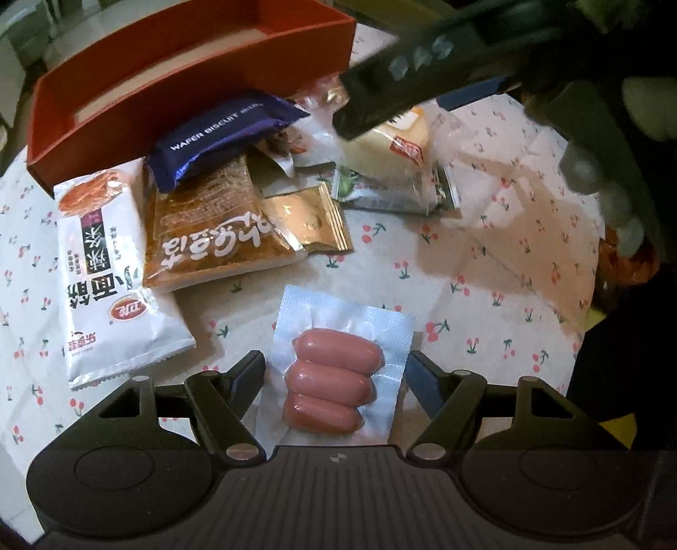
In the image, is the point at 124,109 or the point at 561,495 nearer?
the point at 561,495

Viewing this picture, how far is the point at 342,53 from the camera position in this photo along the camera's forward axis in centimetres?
23.0

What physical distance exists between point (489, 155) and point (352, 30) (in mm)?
166

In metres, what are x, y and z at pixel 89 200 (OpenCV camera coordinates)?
(-0.146, -0.049, 0.139)

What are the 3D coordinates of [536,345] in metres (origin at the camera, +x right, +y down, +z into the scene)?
(0.137, 0.042, 0.184)

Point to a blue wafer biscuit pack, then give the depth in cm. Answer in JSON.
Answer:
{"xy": [224, 131], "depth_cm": 17.1}

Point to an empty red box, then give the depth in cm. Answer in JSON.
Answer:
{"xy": [191, 85], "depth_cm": 17.3}

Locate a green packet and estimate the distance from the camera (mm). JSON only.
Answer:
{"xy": [381, 191], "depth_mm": 198}

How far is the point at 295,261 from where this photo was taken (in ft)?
0.577

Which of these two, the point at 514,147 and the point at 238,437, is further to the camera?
the point at 514,147

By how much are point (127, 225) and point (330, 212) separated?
0.408ft

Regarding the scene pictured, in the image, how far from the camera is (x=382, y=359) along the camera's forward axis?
14.5cm

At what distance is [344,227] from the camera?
19.8cm

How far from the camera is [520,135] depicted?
0.266 metres

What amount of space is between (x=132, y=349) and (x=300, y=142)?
0.168 m

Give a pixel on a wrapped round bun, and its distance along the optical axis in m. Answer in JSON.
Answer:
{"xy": [394, 157], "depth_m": 0.167}

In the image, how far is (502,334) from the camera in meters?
0.185

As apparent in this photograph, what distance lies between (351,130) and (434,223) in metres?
0.122

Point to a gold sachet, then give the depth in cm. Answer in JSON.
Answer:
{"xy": [305, 216], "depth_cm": 19.3}

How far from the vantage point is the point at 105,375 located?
0.120 m

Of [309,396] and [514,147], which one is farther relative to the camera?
[514,147]

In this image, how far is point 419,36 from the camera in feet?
0.232

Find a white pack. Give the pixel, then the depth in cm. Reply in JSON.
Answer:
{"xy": [106, 271], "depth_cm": 13.0}
